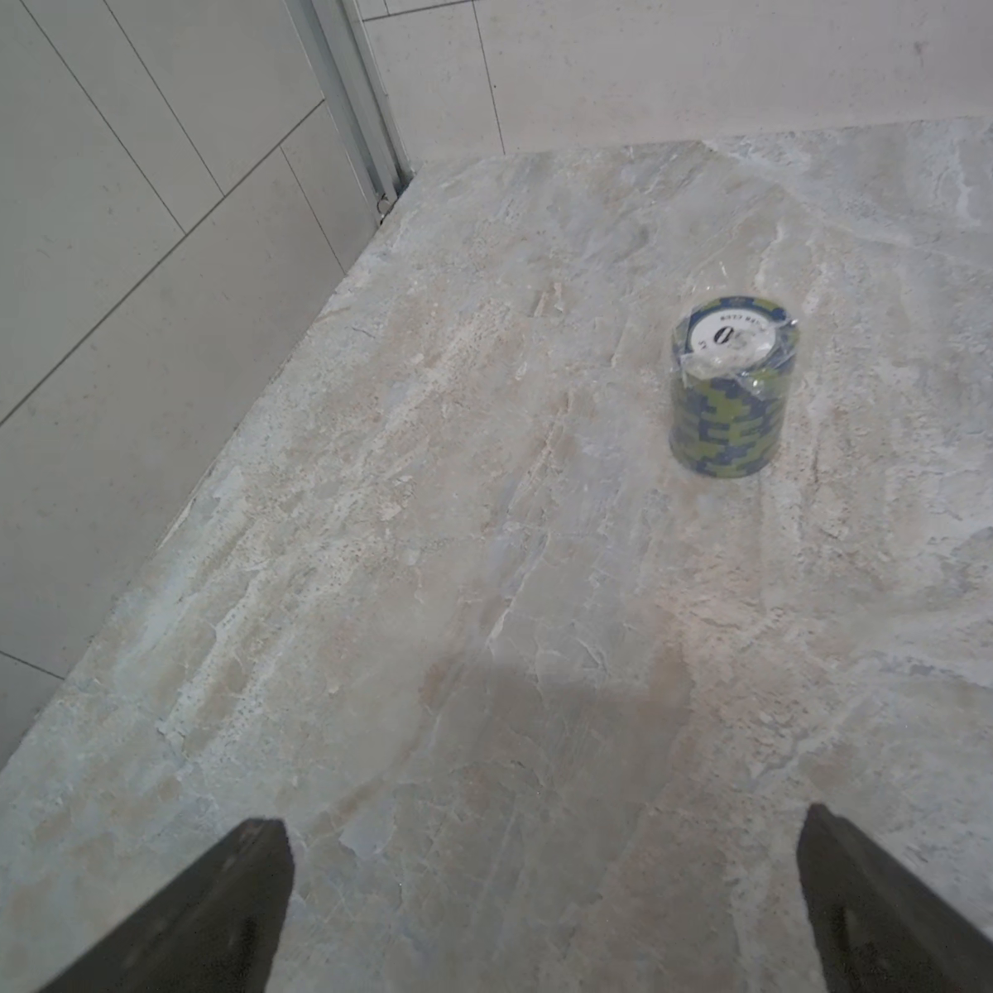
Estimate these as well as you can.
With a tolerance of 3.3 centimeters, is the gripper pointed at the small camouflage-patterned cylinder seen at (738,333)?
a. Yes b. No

b

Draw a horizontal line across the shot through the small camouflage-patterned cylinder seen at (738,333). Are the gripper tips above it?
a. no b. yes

a

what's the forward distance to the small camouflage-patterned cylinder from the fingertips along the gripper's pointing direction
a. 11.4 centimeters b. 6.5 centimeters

a

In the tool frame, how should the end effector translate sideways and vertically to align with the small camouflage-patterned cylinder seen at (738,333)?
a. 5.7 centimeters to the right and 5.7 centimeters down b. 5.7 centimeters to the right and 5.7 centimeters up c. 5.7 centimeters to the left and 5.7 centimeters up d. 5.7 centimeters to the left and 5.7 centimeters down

b

